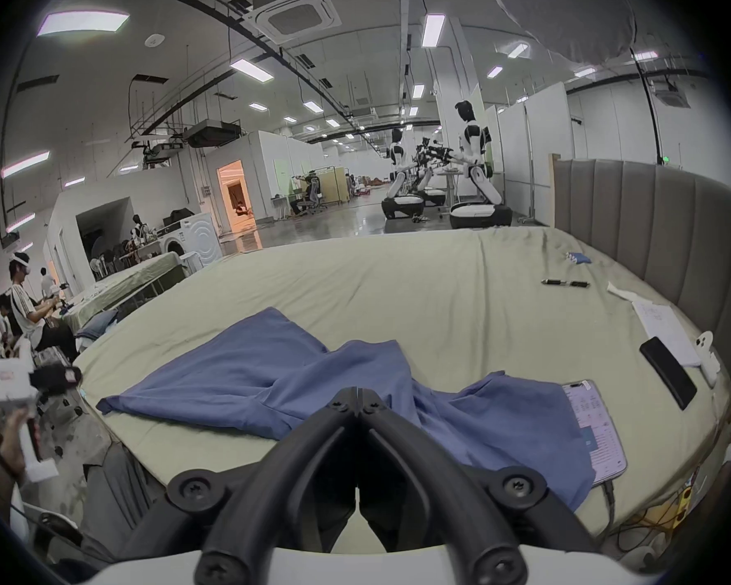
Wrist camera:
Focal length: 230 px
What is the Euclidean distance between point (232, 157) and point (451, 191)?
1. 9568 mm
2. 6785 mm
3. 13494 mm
2
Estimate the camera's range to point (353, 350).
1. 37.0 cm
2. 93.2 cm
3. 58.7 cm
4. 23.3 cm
1
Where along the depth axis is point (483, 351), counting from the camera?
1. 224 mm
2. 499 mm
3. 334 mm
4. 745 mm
3
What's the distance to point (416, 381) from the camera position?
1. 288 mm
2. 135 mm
1
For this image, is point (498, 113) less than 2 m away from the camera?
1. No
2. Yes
1
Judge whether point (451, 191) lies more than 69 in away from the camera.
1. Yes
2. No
1
